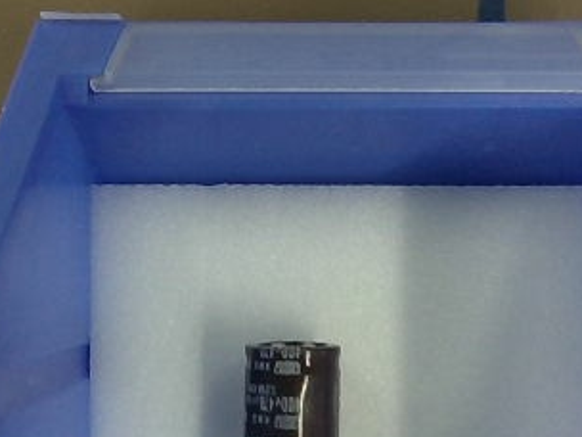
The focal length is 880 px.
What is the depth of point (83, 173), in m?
0.288
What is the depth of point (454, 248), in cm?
31.2
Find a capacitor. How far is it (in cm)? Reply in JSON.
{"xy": [291, 388], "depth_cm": 27.4}
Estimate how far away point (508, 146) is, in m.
0.289
